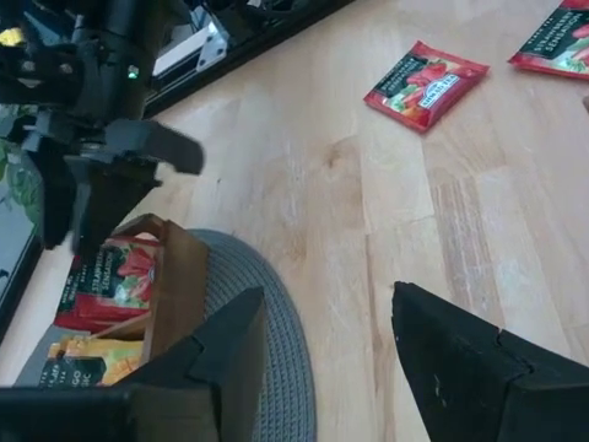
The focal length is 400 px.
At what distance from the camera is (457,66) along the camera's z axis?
29.5 centimetres

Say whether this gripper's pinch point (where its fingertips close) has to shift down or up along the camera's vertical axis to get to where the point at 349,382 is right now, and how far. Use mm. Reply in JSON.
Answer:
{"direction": "down", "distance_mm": 71}

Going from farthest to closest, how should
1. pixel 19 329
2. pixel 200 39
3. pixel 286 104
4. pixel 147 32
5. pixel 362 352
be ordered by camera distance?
pixel 200 39
pixel 19 329
pixel 286 104
pixel 147 32
pixel 362 352

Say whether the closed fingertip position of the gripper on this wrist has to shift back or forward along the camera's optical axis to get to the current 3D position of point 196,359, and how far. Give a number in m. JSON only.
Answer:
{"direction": "back", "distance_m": 0.045}

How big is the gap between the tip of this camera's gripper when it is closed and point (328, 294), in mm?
155

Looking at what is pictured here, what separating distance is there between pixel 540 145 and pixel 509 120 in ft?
0.09

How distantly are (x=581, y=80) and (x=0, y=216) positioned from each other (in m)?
3.95

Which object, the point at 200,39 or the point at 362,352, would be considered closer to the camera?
the point at 362,352

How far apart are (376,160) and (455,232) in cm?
9.0

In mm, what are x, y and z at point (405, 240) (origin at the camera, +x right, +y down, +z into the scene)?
(70, 12, 250)

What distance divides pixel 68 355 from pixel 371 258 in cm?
21.8

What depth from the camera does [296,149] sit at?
1.179ft

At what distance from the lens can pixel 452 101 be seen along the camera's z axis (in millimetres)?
285

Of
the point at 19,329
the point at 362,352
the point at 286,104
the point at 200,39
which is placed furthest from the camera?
the point at 200,39

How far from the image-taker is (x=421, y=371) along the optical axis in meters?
0.09

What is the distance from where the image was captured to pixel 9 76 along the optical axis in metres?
0.22

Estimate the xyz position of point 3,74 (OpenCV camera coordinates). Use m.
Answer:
(-0.159, -0.080, 0.213)

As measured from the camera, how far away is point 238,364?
2.82 inches

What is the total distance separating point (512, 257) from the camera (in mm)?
210

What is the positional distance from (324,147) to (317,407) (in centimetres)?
20.3

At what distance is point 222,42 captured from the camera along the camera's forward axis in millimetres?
521

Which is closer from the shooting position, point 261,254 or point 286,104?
point 261,254

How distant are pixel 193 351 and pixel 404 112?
0.28 meters

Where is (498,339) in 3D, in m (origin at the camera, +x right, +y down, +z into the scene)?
(0.037, 0.021, 0.071)

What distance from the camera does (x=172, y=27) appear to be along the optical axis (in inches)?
12.07

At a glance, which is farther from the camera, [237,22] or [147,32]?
[237,22]

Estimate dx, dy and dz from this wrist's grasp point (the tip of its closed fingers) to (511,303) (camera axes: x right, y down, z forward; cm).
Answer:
(10.0, 2.1, 8.9)
